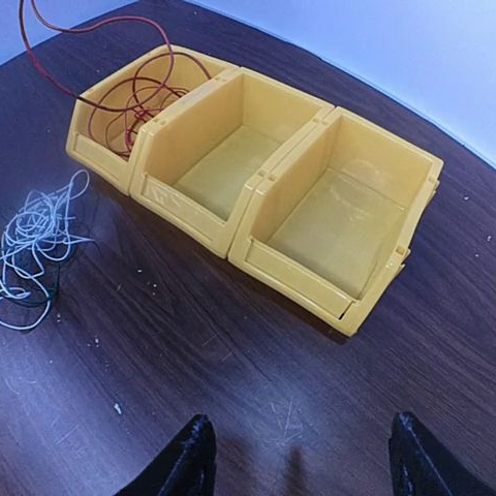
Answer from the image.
State the distance between the gripper fingertips and the end yellow plastic bin seen at <330, 221>.
27.1 centimetres
State the distance between the gripper fingertips and the yellow plastic three-compartment bin seen at <290, 173>.
22.4 centimetres
